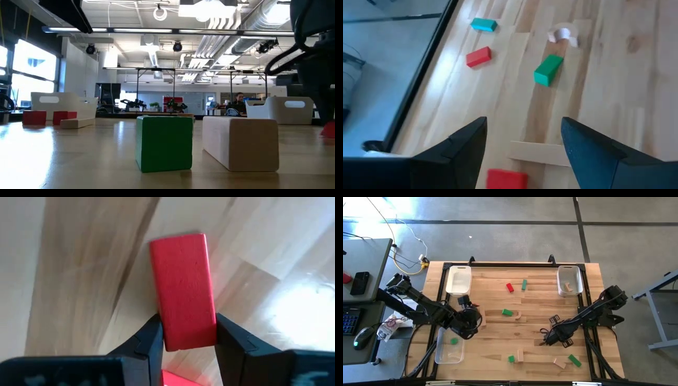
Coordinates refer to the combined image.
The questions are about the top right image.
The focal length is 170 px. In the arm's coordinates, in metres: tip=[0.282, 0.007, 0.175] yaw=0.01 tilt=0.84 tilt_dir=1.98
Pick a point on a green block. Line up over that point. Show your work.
Green block: pixel (548, 69)
Spot straight below the gripper: (565, 151)
Gap right in the image ≈ -0.013 m
Gap up in the image ≈ 0.142 m
Image right, in the arm's axes = (cos(yaw), sin(yaw)) = (cos(0.01), sin(0.01)) = (1.000, 0.010)
Image up, in the arm's axes = (-sin(yaw), cos(yaw)) = (-0.010, 1.000)
Move = gap right × image right + gap up × image up = -0.013 × (1.000, 0.010) + 0.142 × (-0.010, 1.000) = (-0.014, 0.142) m
Target = tip + move = (0.282, 0.007) + (-0.014, 0.142) = (0.268, 0.149) m
Distance to move = √((-0.014)² + 0.142²) = 0.143 m
Lined up to begin with (within 0.02 m)? 0.143 ≥ 0.02, so no
